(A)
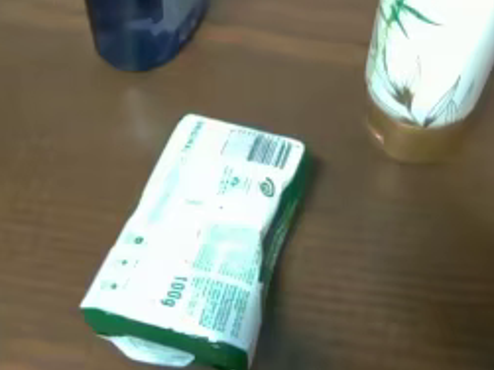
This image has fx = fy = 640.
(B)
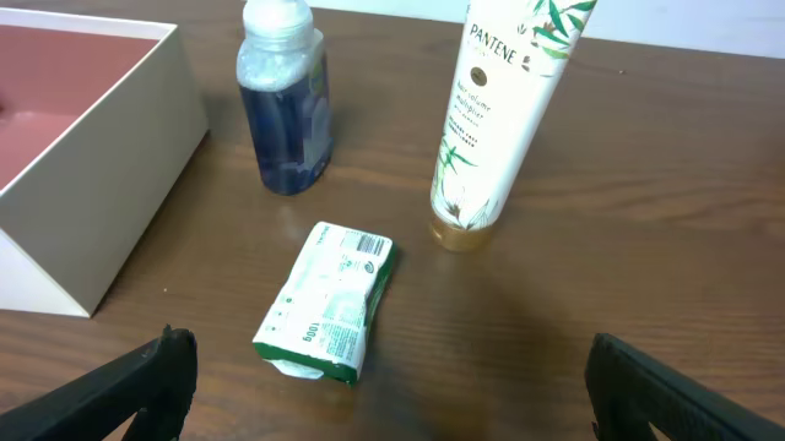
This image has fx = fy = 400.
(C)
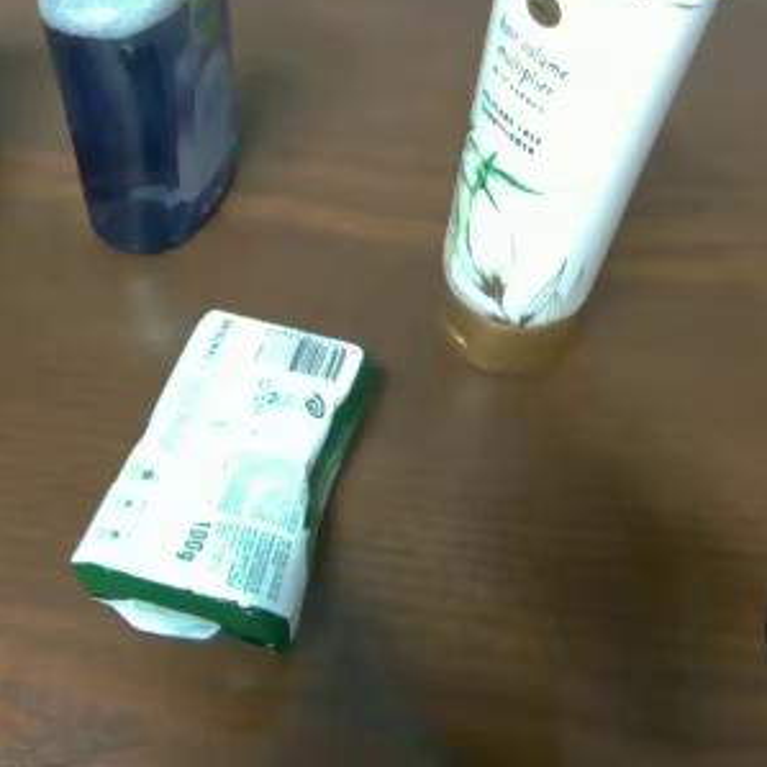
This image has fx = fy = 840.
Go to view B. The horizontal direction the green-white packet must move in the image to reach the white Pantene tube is right.
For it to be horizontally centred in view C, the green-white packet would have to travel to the right.
